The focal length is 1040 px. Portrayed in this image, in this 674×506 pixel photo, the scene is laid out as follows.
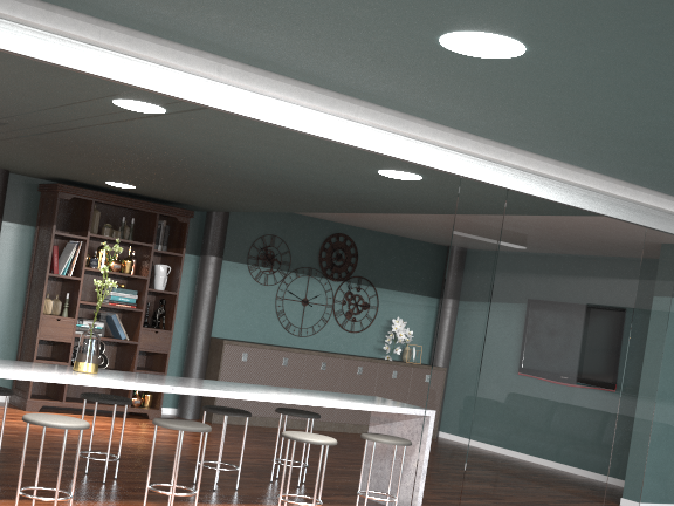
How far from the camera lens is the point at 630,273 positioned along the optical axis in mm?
5159

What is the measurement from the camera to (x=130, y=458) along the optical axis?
23.7 ft

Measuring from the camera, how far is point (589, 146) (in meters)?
4.24

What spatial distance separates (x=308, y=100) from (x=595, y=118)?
3.39 feet

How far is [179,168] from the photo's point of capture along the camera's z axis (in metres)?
6.99

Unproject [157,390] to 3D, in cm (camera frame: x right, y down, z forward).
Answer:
(-97, 74, 553)

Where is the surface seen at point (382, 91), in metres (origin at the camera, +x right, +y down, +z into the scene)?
(0.16, -0.58, 3.81)

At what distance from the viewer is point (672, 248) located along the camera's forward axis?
5.34 metres

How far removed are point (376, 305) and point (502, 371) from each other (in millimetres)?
7014

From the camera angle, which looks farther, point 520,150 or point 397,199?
point 397,199

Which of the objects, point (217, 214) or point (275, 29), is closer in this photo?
point (275, 29)

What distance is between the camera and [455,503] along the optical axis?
14.9 feet

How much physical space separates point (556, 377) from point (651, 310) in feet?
2.42

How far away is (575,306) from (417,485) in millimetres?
1200

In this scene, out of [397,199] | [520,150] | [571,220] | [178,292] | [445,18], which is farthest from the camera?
[178,292]

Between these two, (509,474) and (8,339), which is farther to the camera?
(8,339)

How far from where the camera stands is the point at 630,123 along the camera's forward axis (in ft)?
12.2

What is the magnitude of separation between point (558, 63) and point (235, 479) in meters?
4.64

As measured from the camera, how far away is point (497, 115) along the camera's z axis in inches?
154

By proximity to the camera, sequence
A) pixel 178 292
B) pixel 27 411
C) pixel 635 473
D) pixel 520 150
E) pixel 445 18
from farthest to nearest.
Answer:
pixel 178 292 → pixel 27 411 → pixel 635 473 → pixel 520 150 → pixel 445 18

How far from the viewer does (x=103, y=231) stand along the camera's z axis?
9.37 meters

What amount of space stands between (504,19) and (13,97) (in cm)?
315

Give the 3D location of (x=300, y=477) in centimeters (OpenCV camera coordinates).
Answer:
(-25, 155, 708)
